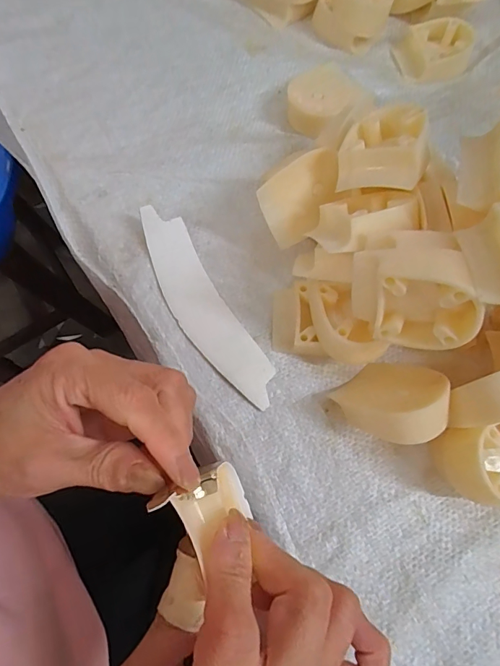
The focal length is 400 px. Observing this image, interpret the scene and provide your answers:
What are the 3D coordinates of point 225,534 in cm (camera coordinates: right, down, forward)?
(-0.9, 7.6, 15.3)

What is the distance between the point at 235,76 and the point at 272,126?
58 mm

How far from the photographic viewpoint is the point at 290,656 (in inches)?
5.60

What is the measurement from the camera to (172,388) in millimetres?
184

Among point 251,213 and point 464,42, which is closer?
point 251,213

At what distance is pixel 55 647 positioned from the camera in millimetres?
220

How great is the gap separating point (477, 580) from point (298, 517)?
10.6 cm

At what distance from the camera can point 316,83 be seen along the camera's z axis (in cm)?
32.0

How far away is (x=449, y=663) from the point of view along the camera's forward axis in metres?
0.218

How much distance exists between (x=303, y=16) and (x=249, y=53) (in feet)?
0.239

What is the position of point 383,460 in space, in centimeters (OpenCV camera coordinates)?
(8.3, 7.9, 25.1)

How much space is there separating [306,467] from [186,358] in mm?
103

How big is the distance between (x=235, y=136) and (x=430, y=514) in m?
0.304

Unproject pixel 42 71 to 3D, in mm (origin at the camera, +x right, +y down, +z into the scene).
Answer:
(-171, -216, 333)

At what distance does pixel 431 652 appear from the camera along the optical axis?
0.220m

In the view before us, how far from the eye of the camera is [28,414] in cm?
16.7

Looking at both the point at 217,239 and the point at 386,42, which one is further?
the point at 386,42

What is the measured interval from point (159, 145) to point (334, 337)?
209 mm

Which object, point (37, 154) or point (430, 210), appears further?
point (37, 154)

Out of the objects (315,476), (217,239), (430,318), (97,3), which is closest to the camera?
(430,318)

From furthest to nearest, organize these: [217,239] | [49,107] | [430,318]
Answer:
[49,107]
[217,239]
[430,318]

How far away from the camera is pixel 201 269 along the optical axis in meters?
0.283

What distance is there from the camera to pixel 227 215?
0.985 feet
